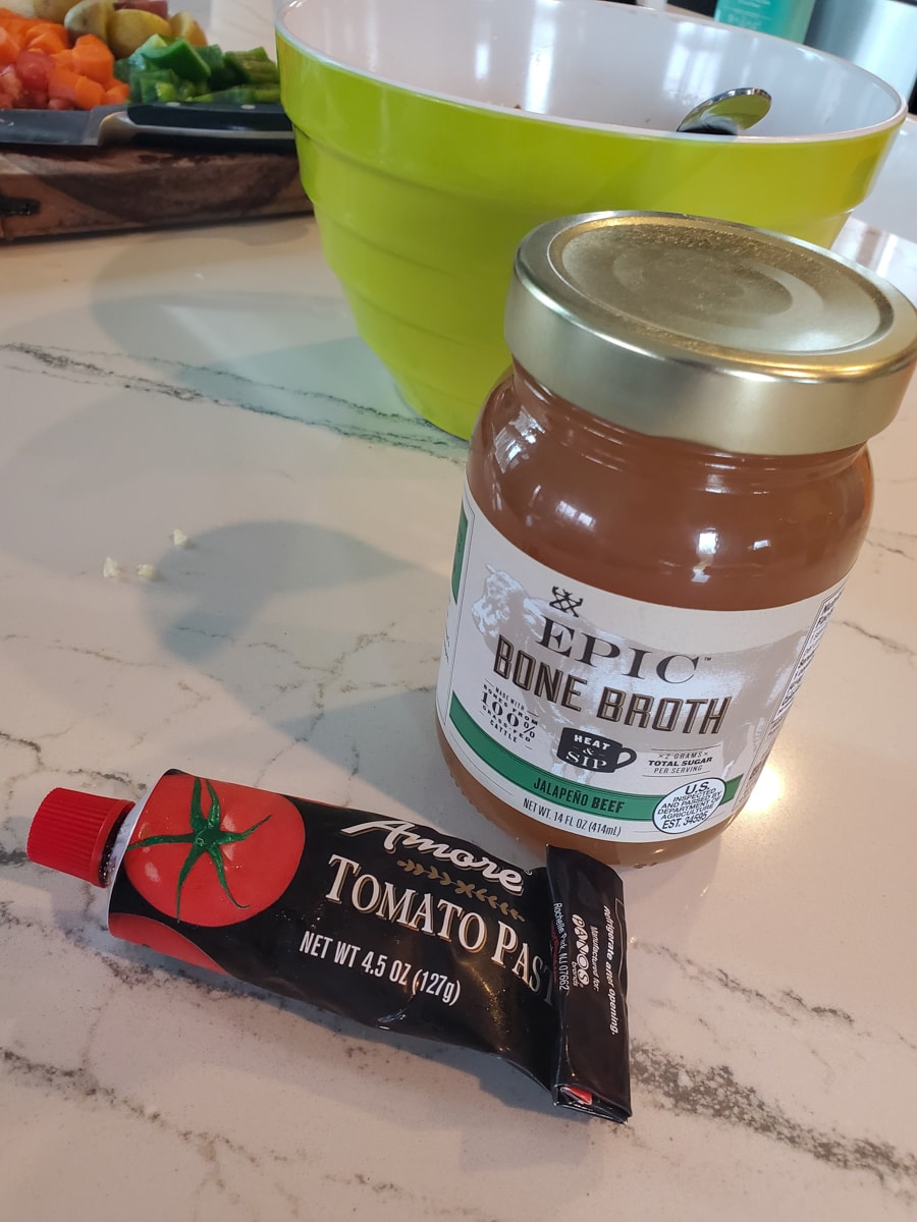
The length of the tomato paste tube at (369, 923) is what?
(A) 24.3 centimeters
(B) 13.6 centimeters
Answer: (B) 13.6 centimeters
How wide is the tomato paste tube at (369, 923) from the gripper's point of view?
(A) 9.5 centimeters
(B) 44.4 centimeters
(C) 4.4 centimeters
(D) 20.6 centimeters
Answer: (C) 4.4 centimeters
